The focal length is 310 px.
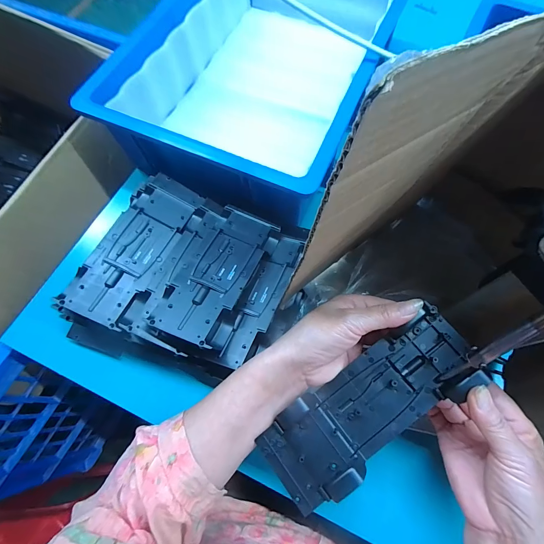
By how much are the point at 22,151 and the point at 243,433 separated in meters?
0.839

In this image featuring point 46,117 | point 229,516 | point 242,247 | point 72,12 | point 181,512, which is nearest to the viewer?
point 181,512

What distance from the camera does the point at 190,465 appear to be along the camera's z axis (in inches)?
9.60

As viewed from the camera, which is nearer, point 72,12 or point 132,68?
point 132,68

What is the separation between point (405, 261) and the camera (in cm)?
35.0

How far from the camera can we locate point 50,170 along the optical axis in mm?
422

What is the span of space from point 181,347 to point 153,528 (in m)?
0.143

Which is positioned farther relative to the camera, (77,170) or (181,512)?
(77,170)

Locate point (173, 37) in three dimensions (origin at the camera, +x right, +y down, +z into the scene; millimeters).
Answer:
(-135, -324, 449)

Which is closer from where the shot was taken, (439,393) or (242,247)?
(439,393)

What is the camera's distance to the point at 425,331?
258 millimetres

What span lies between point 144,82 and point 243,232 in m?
0.256

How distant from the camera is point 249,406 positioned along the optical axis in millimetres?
254

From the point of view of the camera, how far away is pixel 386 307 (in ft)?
0.801

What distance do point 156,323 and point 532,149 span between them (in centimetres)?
37.4

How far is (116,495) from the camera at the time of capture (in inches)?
9.53

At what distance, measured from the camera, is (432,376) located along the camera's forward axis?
0.250 m

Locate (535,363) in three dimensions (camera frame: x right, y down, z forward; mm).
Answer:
(276, 96, 304)

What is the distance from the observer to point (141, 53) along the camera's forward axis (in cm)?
41.7

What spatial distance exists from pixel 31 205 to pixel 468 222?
544 millimetres

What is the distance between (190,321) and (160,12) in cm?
43.2

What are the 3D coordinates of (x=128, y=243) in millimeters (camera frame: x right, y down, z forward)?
(-159, -30, 352)

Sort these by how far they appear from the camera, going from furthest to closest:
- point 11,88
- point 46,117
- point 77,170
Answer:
point 46,117 > point 11,88 > point 77,170
